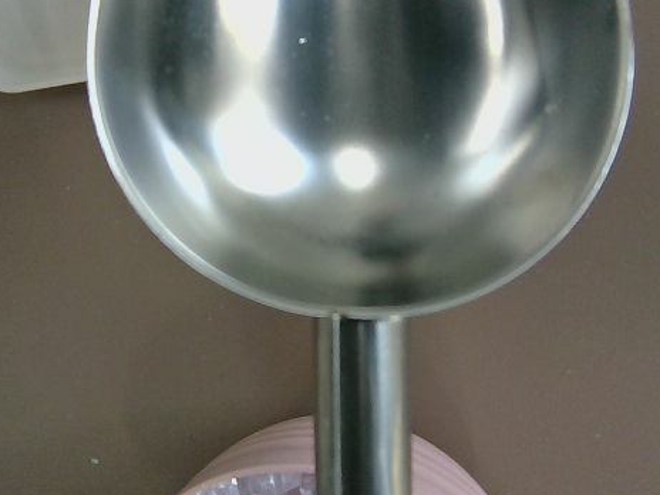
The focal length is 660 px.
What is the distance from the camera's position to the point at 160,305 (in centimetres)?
38.8

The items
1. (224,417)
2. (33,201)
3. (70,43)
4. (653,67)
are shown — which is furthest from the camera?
(224,417)

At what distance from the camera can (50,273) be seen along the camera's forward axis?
0.40 meters

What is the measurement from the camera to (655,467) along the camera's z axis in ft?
1.18

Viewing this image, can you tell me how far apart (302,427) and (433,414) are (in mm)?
74

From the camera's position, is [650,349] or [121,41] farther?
[650,349]

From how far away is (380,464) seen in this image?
110 mm

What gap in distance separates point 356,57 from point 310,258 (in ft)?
0.13

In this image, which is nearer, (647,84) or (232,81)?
(232,81)

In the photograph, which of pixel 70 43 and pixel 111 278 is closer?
pixel 70 43

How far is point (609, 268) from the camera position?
32.5 centimetres

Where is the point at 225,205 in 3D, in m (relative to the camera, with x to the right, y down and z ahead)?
(-0.021, -0.008, 0.129)

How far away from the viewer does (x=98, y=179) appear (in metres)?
0.36

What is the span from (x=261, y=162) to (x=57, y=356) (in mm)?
344

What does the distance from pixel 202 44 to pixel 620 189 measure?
9.60 inches

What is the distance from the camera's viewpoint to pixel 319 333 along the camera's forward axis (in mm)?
117

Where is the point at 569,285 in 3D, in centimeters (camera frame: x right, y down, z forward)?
(11.8, 1.8, 33.2)

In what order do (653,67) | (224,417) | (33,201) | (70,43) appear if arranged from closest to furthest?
(653,67) < (70,43) < (33,201) < (224,417)

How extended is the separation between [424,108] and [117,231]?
284 mm

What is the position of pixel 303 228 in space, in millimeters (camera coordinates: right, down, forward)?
(-5, -4, 130)

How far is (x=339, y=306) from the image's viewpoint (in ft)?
0.39

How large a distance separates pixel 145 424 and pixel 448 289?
1.145 feet

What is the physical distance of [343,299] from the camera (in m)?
0.12
